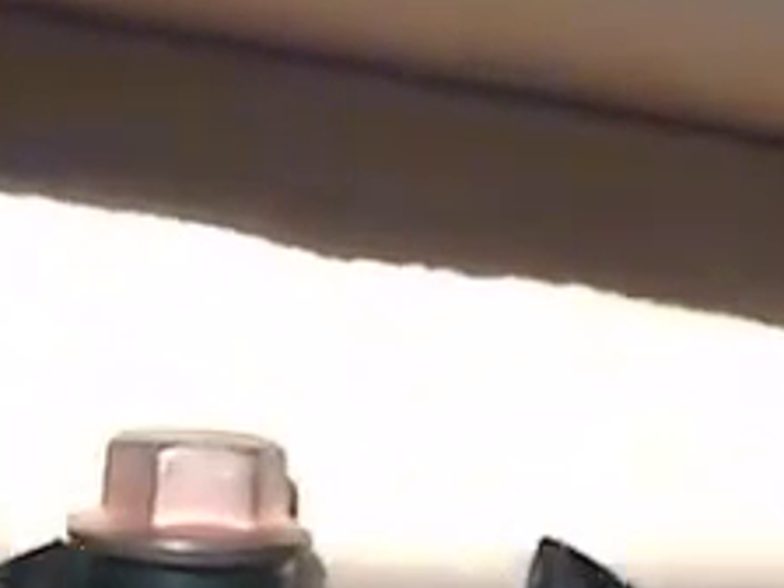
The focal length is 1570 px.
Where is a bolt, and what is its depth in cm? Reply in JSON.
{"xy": [183, 491], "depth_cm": 12.9}
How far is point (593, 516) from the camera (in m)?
0.150
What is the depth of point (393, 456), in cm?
14.9
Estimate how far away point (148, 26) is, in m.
0.144
